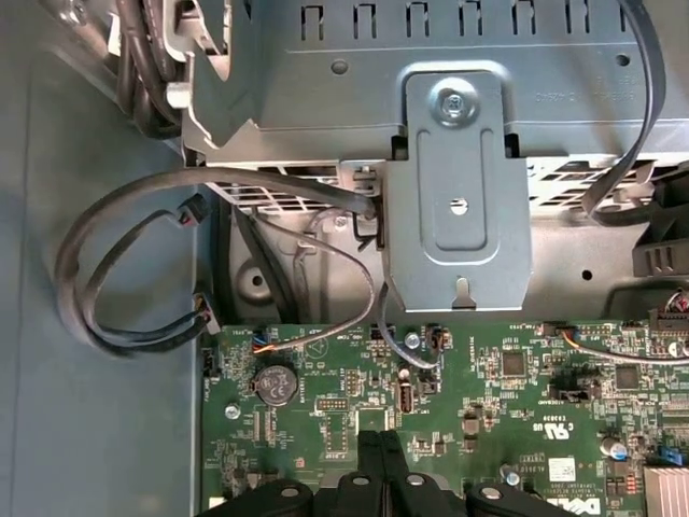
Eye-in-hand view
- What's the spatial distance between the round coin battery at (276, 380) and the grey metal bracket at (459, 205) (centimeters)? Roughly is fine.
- 13 cm
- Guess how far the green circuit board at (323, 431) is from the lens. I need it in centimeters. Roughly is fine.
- 22 cm
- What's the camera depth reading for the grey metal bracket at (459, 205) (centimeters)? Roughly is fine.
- 14 cm
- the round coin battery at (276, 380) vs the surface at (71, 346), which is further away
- The round coin battery at (276, 380)
